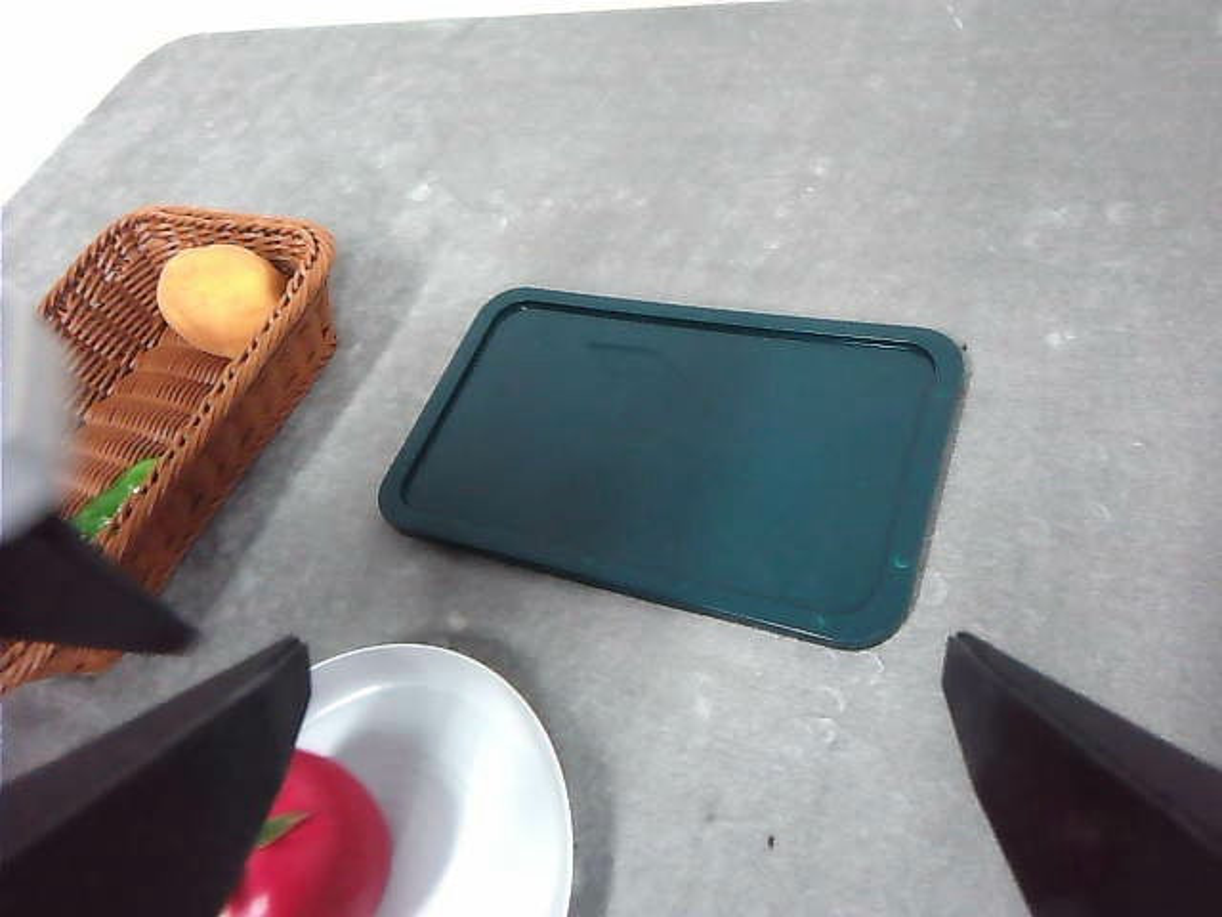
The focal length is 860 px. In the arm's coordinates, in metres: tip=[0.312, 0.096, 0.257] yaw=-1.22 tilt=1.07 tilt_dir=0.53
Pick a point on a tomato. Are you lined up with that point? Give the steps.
Tomato: at (317, 860)
Going straight down, the gripper lands: below the image
Error right in the image ≈ -0.168 m
Error up in the image ≈ 0.024 m
Image right, in the arm's axes = (cos(yaw), sin(yaw)) = (cos(-1.22), sin(-1.22)) = (0.344, -0.939)
Image up, in the arm's axes = (-sin(yaw), cos(yaw)) = (0.939, 0.344)
Move = error right · image right + error up · image up = -0.168 · (0.344, -0.939) + 0.024 · (0.939, 0.344) = (-0.035, 0.166) m
New position = tip + move = (0.312, 0.096) + (-0.035, 0.166) = (0.277, 0.262) m
Distance to move = √((-0.035)² + 0.166²) = 0.170 m
Lined up (within 0.02 m)? 0.170 ≥ 0.02, so no
